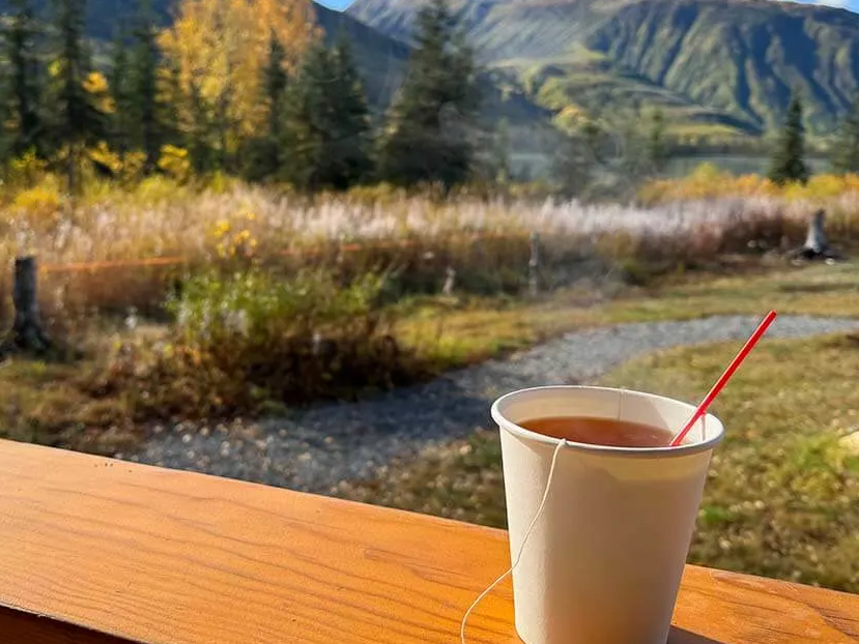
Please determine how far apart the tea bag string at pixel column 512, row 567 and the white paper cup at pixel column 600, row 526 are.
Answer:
41 mm
